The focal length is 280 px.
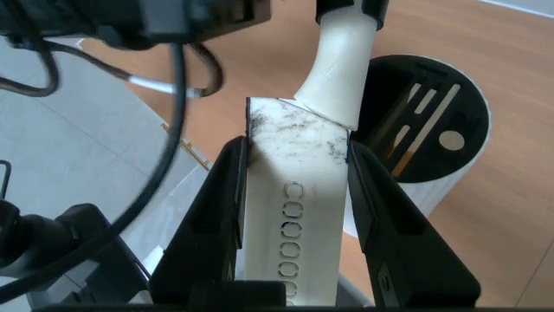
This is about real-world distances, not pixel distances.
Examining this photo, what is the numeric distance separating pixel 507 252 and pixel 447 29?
444 mm

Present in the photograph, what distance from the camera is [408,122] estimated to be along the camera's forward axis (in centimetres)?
26.7

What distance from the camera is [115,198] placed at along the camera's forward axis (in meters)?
1.200

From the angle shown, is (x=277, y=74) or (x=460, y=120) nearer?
(x=460, y=120)

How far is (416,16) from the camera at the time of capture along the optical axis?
61.8cm

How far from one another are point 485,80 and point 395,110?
35.3 centimetres

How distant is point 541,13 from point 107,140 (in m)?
1.270

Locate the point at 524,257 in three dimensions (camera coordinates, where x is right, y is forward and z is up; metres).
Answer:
(0.319, 0.358, -0.131)

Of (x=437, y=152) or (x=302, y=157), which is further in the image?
(x=437, y=152)

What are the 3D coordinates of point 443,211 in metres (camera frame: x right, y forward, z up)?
(0.244, 0.405, -0.082)

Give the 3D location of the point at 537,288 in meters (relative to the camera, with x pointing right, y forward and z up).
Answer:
(0.319, 0.340, -0.161)

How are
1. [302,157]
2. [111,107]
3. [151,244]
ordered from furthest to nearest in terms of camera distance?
[151,244] > [111,107] > [302,157]

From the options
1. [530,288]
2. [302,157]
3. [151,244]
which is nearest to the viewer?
[302,157]

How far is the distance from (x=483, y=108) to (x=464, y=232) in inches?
8.47

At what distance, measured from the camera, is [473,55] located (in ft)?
1.741

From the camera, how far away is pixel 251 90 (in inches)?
24.30

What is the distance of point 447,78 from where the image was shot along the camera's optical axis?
0.272 meters

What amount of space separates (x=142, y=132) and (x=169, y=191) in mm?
367

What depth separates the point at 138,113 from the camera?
3.594 feet

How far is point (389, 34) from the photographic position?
0.608m

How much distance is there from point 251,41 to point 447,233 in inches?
23.14

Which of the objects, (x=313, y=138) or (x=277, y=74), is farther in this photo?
(x=277, y=74)

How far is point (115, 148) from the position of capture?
1108 mm
